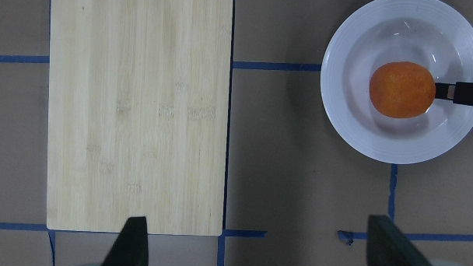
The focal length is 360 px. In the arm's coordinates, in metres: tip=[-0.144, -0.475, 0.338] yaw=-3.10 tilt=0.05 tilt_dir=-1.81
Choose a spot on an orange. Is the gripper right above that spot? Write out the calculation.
Orange: at (401, 86)
Spot straight below the gripper: (232, 122)
Offset right in the image ≈ 0.203 m
Offset up in the image ≈ 0.051 m
Image right, in the arm's axes = (cos(yaw), sin(yaw)) = (cos(-3.10), sin(-3.10)) = (-0.999, -0.042)
Image up, in the arm's axes = (-sin(yaw), cos(yaw)) = (0.042, -0.999)
Move = offset right × image right + offset up × image up = 0.203 × (-0.999, -0.042) + 0.051 × (0.042, -0.999) = (-0.201, -0.059) m
New position = tip + move = (-0.144, -0.475) + (-0.201, -0.059) = (-0.345, -0.534) m
Length of the move = √((-0.201)² + (-0.059)²) = 0.209 m
Lined up (within 0.02 m)? 0.209 ≥ 0.02, so no
